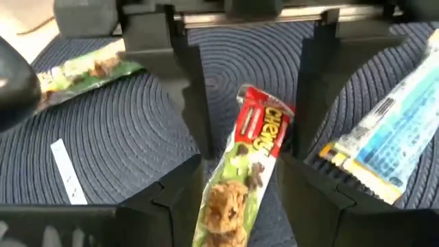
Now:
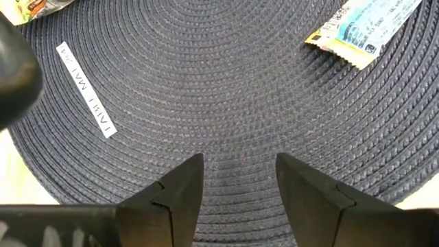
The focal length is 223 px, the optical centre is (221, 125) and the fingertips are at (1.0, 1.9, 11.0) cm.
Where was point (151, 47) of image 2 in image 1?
[152, 151]
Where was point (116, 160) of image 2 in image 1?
out of view
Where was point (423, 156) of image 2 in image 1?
out of view
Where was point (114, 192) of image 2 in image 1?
out of view
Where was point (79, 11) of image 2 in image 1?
[81, 107]
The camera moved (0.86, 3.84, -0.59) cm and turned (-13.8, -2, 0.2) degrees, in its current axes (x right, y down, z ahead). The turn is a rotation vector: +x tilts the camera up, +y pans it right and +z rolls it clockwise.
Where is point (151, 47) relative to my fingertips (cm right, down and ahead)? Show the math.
Match in image 1: (152, 151)
Lens distortion: small
Without the rotation = (152, 151) rotated by (13.8, 2, -0.2) degrees = (160, 97)
Disparity in y = 97 - 47 = 50 px
Pixels from centre = 97 - 125 = -28 px
Depth = (focal length * move down - pixels from centre * move ahead) / disparity = (223 * 3.84 - (-28) * (-0.59)) / 50 = (856.32 - 16.52) / 50 = 839.8 / 50 = 16.8 cm
Right of the camera = (x - centre x) * depth / focal length = (151 - 221) * 16.8 / 223 = -5.3 cm
Down from the camera = (y - centre y) * depth / focal length = (47 - 125) * 16.8 / 223 = -5.9 cm
From the fingertips = (right, down, depth) - fingertips = (-5.3, -5.9, 16.8) - (1.0, 1.9, 11.0) = (-6.3, -7.8, 5.8) cm
Would closing now pinch that exact spot? no
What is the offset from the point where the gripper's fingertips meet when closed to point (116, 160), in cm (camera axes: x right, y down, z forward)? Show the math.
Match in image 1: out of view, so can't triangulate
Depth by eye ~ 14.9 cm
Right of the camera = (x - centre x) * depth / focal length = (116 - 221) * 14.9 / 223 = -7.0 cm
Down from the camera = (y - centre y) * depth / focal length = (160 - 125) * 14.9 / 223 = 2.3 cm
From the fingertips = (right, down, depth) - fingertips = (-7.0, 2.3, 14.9) - (1.0, 1.9, 11.0) = (-8.0, 0.4, 3.9) cm
Would closing now pinch that exact spot? no
